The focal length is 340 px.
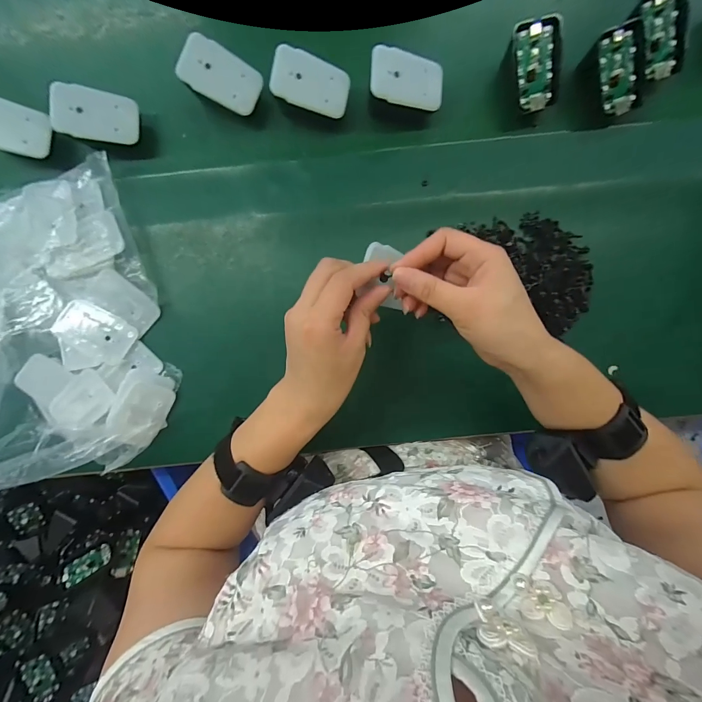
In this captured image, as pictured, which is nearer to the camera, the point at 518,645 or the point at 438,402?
the point at 518,645

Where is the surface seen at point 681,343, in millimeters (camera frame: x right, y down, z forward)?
(500, -12, 508)

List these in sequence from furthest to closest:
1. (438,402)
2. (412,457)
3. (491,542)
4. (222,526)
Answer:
(438,402) > (412,457) > (222,526) > (491,542)

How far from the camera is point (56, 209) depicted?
307 millimetres

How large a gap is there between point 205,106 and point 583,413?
1.432ft

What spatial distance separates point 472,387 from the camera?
44.3 cm

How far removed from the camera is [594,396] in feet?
0.83

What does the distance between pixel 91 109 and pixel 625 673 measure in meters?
0.52

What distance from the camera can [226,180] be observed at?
34.3 centimetres

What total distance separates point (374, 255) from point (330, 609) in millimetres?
222

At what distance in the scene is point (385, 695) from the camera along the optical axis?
134 millimetres

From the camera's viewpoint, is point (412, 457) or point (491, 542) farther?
point (412, 457)

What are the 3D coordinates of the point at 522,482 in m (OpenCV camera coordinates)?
(0.116, 0.089, 0.228)

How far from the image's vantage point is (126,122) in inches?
12.36

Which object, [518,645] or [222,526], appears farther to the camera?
[222,526]

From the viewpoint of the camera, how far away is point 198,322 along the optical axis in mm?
344

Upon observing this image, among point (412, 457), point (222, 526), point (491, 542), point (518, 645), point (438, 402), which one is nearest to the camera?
point (518, 645)

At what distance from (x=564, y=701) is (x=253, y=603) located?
0.15 meters

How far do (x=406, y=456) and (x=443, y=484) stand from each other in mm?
111

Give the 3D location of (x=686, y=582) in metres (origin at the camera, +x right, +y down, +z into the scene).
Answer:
(0.158, 0.109, 0.158)

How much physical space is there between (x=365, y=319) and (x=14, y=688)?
72.2cm

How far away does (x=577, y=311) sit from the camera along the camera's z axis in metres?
0.34

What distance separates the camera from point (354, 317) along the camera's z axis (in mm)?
250
